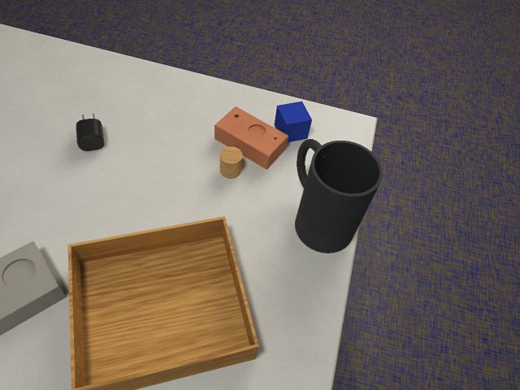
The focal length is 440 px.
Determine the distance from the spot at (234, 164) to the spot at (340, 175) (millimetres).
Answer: 125
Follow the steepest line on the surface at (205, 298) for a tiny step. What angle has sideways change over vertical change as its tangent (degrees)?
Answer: 90
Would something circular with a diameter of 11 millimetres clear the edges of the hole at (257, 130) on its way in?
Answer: Yep
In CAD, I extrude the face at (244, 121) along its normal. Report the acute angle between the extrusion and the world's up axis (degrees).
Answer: 0
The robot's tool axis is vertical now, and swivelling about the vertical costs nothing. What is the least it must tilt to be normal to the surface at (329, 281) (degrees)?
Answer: 0
